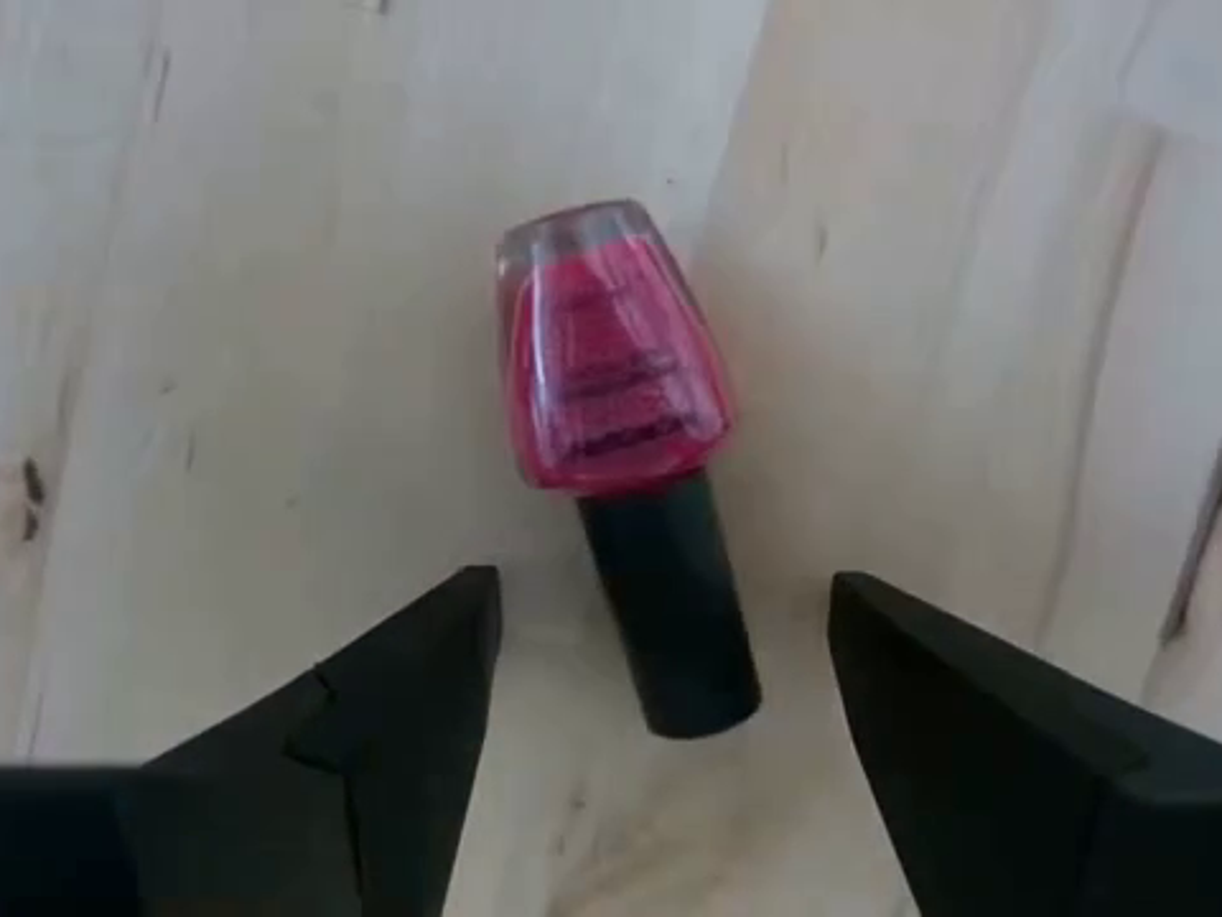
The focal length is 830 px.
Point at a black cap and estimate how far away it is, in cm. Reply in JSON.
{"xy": [681, 612], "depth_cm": 9.7}
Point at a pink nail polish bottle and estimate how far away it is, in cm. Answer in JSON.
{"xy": [617, 380], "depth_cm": 8.9}
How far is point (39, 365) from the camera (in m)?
0.100
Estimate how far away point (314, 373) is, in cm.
10.2
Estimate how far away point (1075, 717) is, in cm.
6.5
